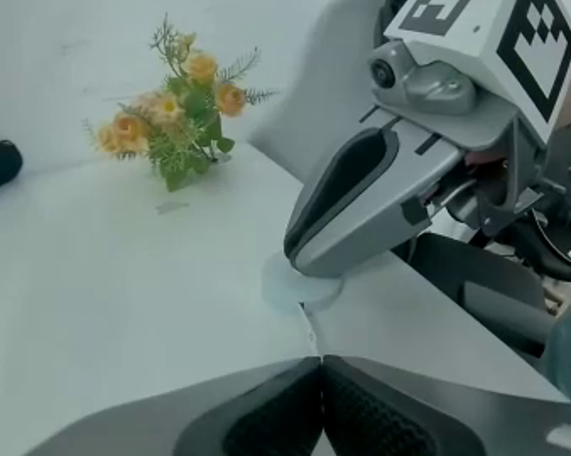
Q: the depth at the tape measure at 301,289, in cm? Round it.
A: The camera is 15 cm from the tape measure at 301,289.
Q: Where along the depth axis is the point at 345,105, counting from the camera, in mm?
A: Somewhere near 555 mm.
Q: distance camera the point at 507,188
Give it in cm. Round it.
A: Maybe 9 cm.
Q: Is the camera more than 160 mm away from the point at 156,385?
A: no
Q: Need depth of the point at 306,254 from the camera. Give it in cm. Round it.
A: Around 14 cm.
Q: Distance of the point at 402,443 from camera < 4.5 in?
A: yes
